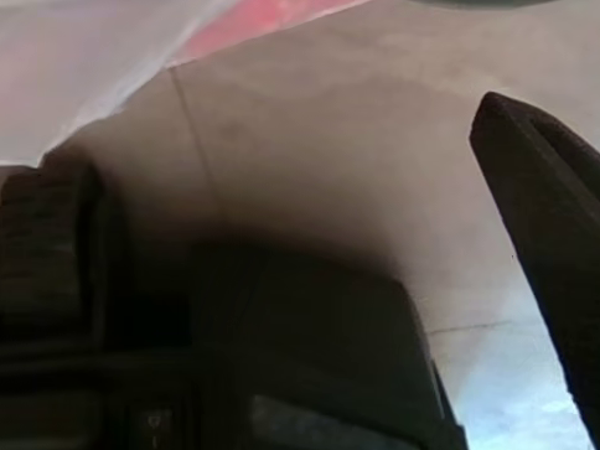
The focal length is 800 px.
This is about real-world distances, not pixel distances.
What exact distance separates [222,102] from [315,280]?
0.168 meters

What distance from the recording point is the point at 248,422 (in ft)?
1.321

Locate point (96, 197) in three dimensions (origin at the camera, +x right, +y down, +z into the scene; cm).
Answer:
(-13.7, -1.8, 52.8)

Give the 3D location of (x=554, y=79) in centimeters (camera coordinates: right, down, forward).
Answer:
(15.3, -9.1, 53.4)

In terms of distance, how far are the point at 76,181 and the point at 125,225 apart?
87 millimetres

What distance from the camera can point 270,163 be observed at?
56.5 cm

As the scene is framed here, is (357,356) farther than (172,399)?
Yes

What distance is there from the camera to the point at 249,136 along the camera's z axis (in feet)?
1.780

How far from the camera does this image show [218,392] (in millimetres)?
408

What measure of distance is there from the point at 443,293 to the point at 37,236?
0.367 meters

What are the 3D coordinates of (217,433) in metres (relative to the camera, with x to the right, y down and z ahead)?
(-0.041, 0.099, 0.394)

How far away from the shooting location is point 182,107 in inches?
20.28

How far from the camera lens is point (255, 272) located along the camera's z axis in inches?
23.59

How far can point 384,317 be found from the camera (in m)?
0.604

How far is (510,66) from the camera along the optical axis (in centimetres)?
52.1

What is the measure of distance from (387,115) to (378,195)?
0.080m

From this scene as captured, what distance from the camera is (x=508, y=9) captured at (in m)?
0.486

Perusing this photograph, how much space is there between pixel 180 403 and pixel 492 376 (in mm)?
481

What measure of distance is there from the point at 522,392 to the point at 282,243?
34.2 centimetres
